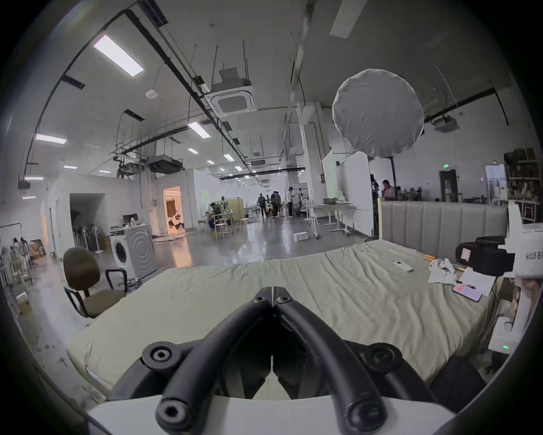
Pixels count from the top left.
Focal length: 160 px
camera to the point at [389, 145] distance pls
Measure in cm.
Approx. 112.6 centimeters.
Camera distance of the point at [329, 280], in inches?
Approx. 31.2 inches.
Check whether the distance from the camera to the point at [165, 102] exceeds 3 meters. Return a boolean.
True
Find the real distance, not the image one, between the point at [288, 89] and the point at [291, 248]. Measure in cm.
Approx. 573.3 centimeters.
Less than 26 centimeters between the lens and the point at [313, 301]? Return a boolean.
False
